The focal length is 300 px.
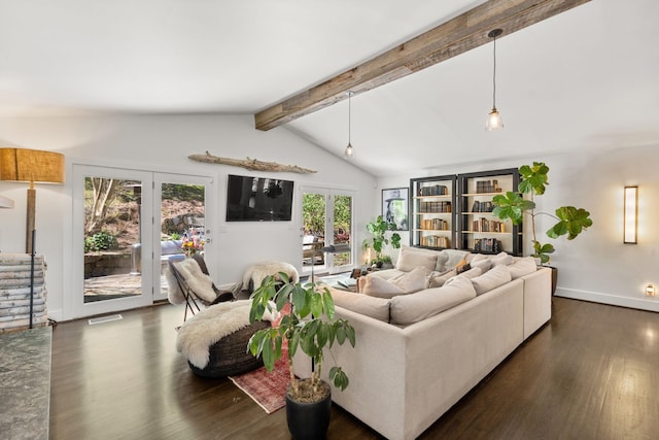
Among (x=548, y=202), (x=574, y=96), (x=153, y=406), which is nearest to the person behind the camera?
(x=153, y=406)

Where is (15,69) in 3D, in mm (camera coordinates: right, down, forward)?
(-2501, -1199, 2412)

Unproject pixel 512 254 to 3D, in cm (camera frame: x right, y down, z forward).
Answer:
(328, 61, 543)

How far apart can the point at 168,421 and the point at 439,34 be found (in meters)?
3.75

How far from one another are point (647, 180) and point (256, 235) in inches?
242

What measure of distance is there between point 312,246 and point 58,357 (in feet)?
12.8

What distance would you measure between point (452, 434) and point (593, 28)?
11.7 feet

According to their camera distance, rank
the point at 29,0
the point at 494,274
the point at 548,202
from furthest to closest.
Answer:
1. the point at 548,202
2. the point at 494,274
3. the point at 29,0

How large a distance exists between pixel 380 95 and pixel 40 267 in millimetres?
4298

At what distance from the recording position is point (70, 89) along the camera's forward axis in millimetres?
2957

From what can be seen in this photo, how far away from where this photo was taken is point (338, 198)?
7.14 meters

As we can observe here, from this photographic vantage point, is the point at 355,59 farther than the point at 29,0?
Yes

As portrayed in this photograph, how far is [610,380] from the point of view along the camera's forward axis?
2486mm

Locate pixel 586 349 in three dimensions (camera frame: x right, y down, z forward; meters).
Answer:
(2.60, 1.31, 3.06)

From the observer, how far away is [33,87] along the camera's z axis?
2768 millimetres

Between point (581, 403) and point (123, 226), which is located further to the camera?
point (123, 226)

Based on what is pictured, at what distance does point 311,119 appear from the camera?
5586 millimetres

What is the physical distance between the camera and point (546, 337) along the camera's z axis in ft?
11.1

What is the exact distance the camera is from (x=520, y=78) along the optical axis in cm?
355

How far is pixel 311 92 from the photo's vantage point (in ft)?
13.6

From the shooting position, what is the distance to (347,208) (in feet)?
24.2

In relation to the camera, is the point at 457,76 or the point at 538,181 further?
the point at 538,181

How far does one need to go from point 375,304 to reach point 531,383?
5.19ft
